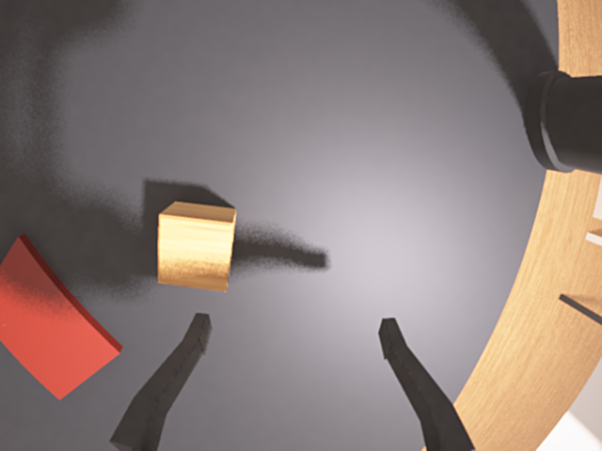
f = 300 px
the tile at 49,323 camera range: 16.0 cm.
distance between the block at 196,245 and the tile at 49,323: 15.0 cm.
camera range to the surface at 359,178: 17.9 cm.
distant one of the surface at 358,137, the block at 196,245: The surface at 358,137.
